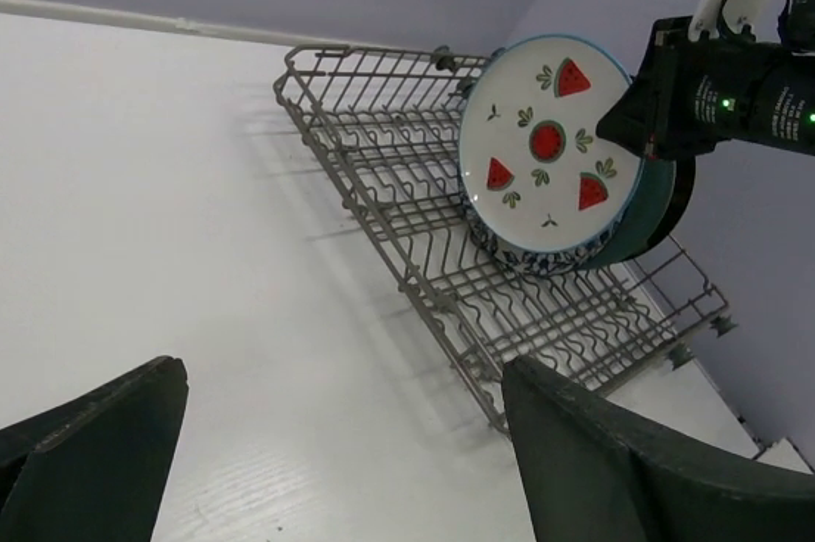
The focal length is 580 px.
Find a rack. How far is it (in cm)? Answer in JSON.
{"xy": [378, 111], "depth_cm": 73.2}
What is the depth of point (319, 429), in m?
0.456
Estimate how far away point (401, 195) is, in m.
0.667
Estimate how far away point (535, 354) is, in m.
0.615
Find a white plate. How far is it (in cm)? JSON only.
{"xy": [550, 186], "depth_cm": 56.0}
